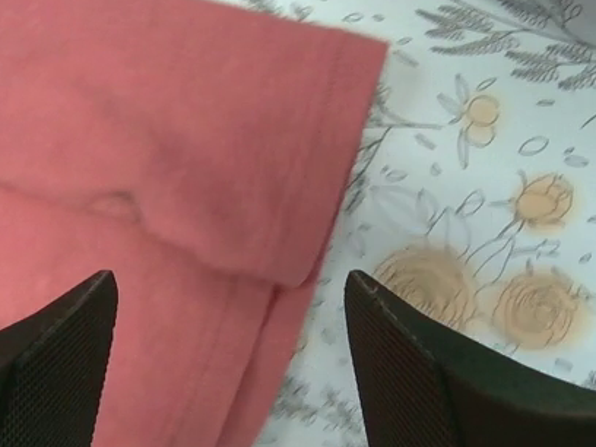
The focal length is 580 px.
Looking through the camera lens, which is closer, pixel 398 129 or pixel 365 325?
pixel 365 325

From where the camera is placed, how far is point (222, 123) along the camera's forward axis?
0.210 m

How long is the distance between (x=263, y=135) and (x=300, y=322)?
0.071m

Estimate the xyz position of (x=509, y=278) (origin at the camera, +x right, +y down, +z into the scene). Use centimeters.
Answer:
(7.5, 2.0, 21.6)

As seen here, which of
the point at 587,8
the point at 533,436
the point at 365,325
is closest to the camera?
the point at 533,436

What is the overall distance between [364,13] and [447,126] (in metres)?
0.050

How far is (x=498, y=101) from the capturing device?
0.688 feet

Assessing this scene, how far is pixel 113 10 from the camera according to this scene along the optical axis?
0.205 meters

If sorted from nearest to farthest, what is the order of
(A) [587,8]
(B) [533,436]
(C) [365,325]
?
(B) [533,436] → (C) [365,325] → (A) [587,8]

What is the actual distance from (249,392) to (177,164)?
8.9 cm

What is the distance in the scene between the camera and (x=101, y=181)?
20.3cm

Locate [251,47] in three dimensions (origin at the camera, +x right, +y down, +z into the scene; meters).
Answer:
(-0.017, -0.064, 0.205)

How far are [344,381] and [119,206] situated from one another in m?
0.107

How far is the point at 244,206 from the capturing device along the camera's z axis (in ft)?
0.675

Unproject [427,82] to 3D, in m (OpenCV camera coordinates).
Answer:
(0.046, -0.050, 0.210)

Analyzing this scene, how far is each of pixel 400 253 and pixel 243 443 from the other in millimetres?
91

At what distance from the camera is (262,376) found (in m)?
0.218

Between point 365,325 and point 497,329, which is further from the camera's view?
point 497,329

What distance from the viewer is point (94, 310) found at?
0.124m

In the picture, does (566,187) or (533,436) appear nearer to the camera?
(533,436)

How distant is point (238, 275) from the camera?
0.215 m

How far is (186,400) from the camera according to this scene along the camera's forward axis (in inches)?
8.68

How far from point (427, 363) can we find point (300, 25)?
14.6 cm
